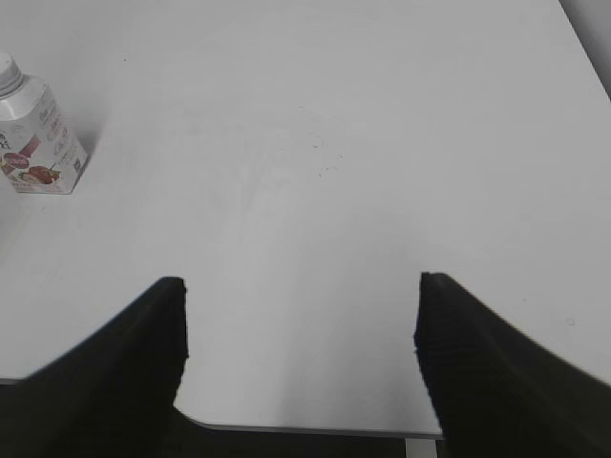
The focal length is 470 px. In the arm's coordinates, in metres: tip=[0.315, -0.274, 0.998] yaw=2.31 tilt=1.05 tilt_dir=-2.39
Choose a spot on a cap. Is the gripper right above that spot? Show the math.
Cap: at (11, 78)
Going straight down, the gripper lands: below the picture
Offset right in the picture ≈ -0.223 m
Offset up in the picture ≈ 0.254 m
Picture right, in the arm's axes = (cos(yaw), sin(yaw)) = (cos(2.31), sin(2.31)) = (-0.674, 0.739)
Picture up, in the arm's axes = (-sin(yaw), cos(yaw)) = (-0.739, -0.674)
Move = offset right × picture right + offset up × picture up = -0.223 × (-0.674, 0.739) + 0.254 × (-0.739, -0.674) = (-0.037, -0.336) m
Goal = tip + move = (0.315, -0.274) + (-0.037, -0.336) = (0.278, -0.610) m
Distance to move = √((-0.037)² + (-0.336)²) = 0.338 m
Lined up (within 0.02 m)? 0.338 ≥ 0.02, so no
